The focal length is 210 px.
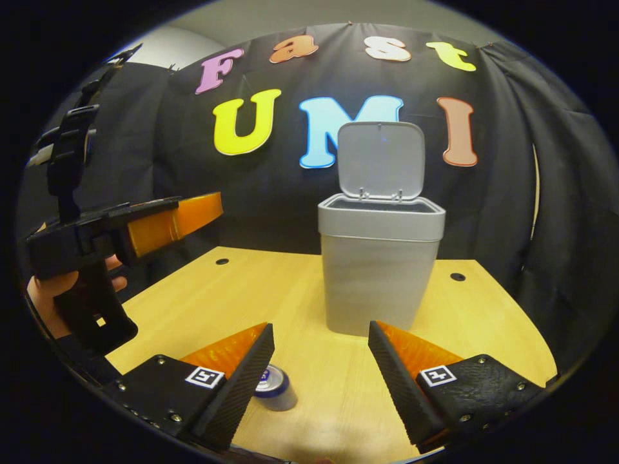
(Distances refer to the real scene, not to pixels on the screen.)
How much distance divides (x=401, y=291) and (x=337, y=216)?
0.588 feet

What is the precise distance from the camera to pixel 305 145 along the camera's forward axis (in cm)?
65.0

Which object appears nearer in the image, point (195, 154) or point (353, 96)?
point (353, 96)

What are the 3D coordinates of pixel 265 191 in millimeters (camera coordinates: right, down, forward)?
(-166, -171, 741)

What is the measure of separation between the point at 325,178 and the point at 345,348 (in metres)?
0.57

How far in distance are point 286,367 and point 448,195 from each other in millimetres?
755

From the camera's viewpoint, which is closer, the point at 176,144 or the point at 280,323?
the point at 280,323

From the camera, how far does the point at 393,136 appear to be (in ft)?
1.24

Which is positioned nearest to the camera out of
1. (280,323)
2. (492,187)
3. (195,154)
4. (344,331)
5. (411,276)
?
(411,276)

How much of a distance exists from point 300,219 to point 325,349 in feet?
1.73

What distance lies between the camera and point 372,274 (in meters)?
0.31

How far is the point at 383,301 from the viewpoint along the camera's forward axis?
319 millimetres

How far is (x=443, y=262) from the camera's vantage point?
25.85 inches

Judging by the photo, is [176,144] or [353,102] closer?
[353,102]

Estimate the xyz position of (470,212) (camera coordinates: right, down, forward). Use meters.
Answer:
(0.609, -0.089, 0.600)

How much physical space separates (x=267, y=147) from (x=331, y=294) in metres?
0.61

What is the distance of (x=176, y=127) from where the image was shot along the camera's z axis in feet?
2.39

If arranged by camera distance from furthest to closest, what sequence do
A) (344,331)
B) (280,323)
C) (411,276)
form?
(280,323), (344,331), (411,276)

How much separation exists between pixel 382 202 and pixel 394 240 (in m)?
0.21

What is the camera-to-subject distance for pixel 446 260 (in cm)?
67.4

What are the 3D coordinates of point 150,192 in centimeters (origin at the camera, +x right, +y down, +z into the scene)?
(-79.7, -23.0, 77.5)

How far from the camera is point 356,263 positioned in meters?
0.31

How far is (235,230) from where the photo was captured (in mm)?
835
